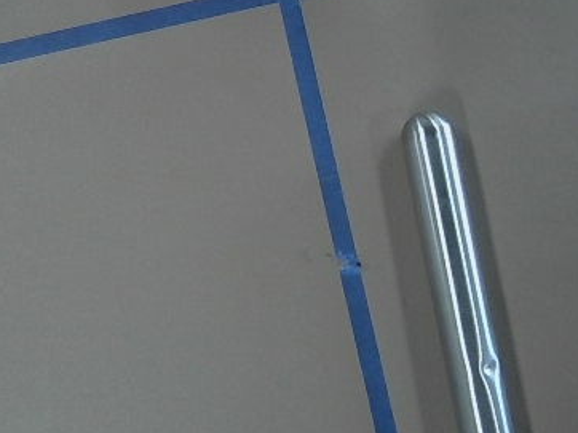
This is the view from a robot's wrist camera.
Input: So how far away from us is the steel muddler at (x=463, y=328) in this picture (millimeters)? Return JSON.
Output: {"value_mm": 349}
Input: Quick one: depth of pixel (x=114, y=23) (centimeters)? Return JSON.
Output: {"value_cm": 35.7}
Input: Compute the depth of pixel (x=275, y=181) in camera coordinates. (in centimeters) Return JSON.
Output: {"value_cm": 36.1}
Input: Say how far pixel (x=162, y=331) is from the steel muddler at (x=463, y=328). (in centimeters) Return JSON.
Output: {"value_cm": 14.3}
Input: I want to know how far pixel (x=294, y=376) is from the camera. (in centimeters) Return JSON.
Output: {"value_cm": 36.3}
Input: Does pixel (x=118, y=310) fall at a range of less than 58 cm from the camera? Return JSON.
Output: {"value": true}
